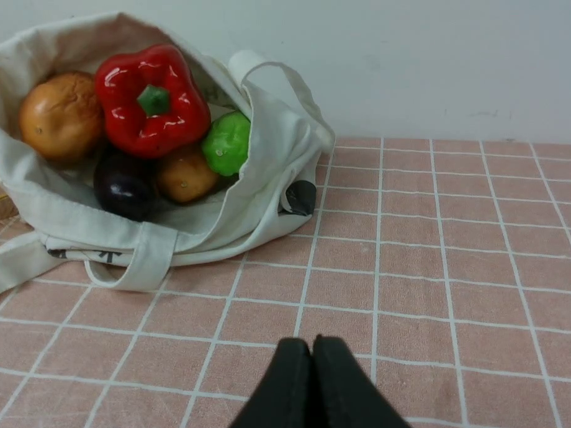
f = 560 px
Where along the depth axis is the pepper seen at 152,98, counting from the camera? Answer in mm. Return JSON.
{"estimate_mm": 400}

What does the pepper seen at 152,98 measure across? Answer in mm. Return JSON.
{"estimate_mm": 69}

